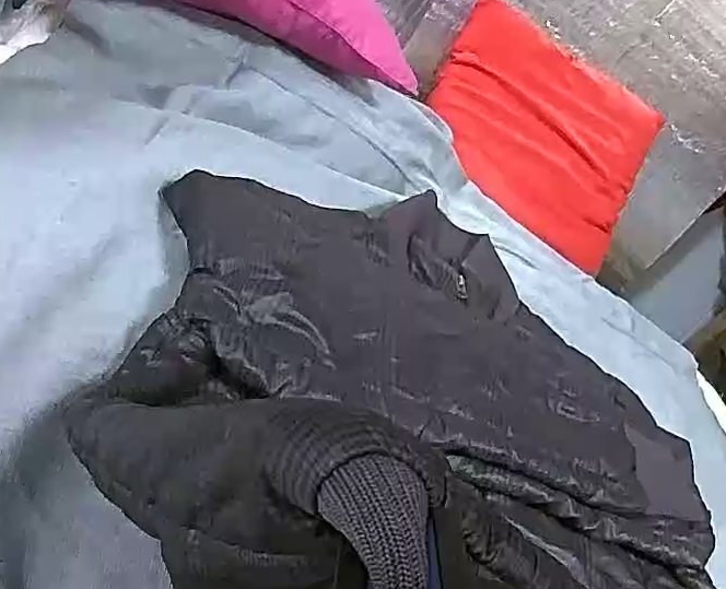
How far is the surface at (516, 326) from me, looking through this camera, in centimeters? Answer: 63.2 cm
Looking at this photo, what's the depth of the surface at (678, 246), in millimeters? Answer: 1288 mm
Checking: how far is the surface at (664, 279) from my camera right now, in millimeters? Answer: 1332 mm
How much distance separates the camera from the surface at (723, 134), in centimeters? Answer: 111.8 cm
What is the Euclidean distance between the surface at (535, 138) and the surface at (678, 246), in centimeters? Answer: 48.3 cm
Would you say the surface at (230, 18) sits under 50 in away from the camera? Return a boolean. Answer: true
